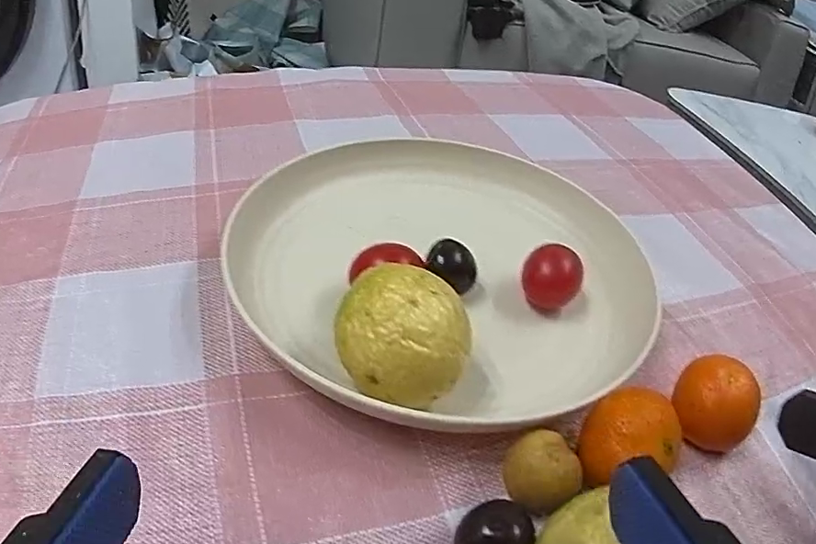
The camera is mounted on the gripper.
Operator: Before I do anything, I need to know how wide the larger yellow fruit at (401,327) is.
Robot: It measures about 0.046 metres.
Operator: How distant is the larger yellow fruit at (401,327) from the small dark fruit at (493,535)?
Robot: The distance is about 0.070 metres.
